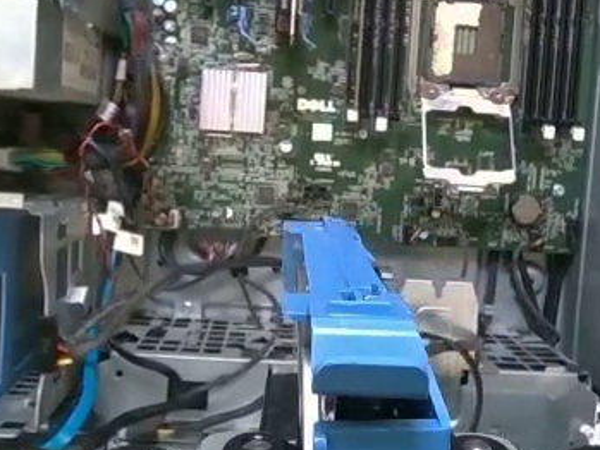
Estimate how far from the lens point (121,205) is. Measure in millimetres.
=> 431
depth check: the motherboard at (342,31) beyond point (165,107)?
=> yep
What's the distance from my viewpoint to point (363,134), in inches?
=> 18.6
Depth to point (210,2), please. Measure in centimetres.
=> 45.7
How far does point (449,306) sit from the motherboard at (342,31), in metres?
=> 0.202
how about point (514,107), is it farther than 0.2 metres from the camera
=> yep
